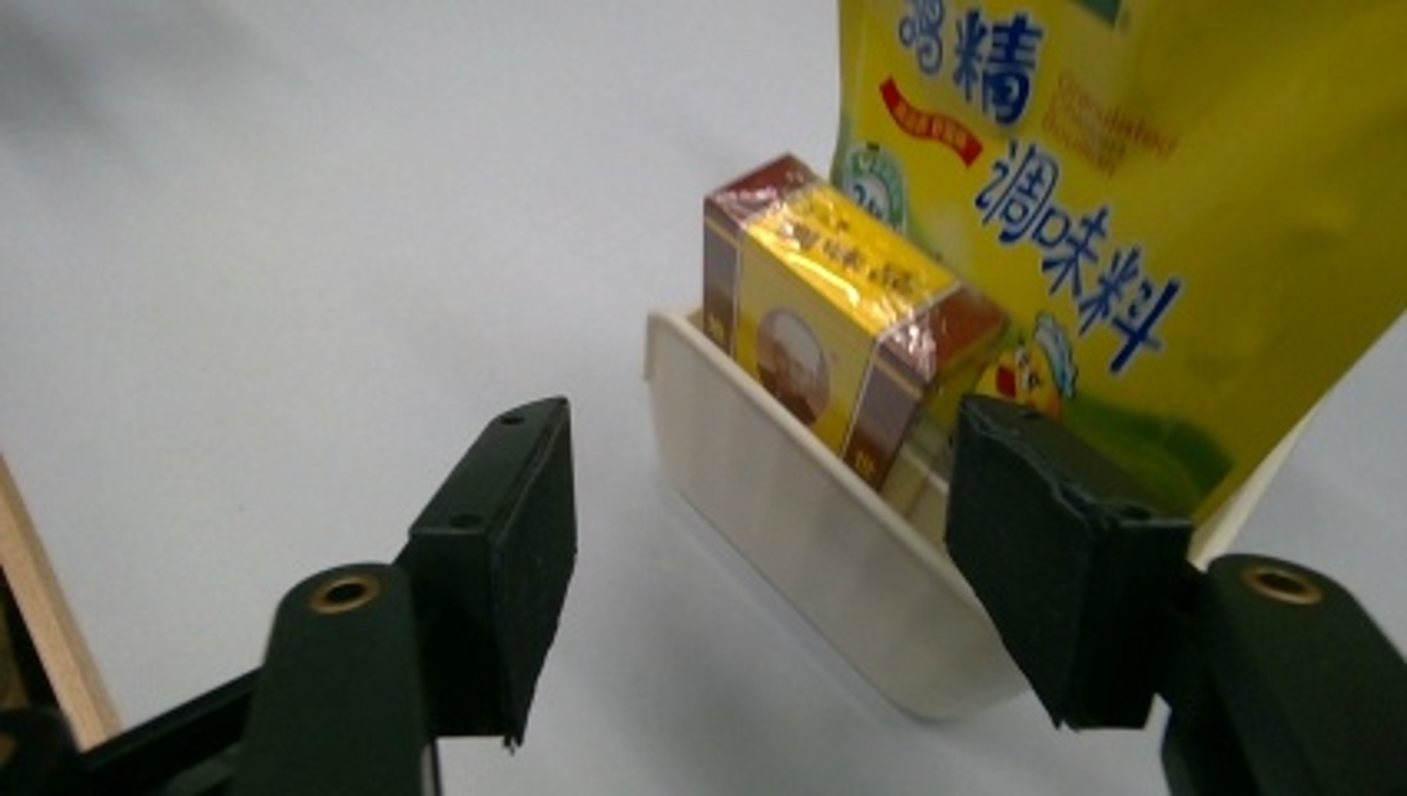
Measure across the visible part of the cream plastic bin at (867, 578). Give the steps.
Physical size: about 11.6 cm
Edges: (648, 359), (990, 701)
Size in the image = sqrt((990 - 648)^2 + (701 - 359)^2) = 484 px
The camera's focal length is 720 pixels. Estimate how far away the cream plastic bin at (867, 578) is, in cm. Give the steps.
Depth = focal length * physical size / size in the image = 720 * 11.6 / 484 = 17.3 cm
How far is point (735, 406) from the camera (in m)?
0.166
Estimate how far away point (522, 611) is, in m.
0.076
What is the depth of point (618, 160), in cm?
35.5
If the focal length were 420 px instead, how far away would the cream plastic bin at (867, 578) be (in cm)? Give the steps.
Depth = focal length * physical size / size in the image = 420 * 11.6 / 484 = 10.1 cm
